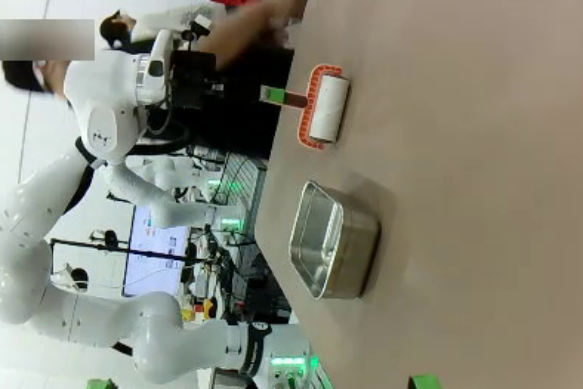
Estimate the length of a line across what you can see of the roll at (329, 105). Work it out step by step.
Physical span ≈ 10.8 cm
Edge pixels: (321, 141), (336, 75)
Span in pixels = sqrt((336 - 321)^2 + (141 - 75)^2) = 68 px
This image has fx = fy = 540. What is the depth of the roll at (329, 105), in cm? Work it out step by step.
Depth = focal length * physical span / span in pixels = 540 * 10.8 / 68 = 85.8 cm
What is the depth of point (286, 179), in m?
1.094
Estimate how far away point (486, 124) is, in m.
0.466
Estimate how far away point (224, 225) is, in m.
2.302
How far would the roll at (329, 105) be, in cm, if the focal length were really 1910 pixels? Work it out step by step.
Depth = focal length * physical span / span in pixels = 1910 * 10.8 / 68 = 303.4 cm
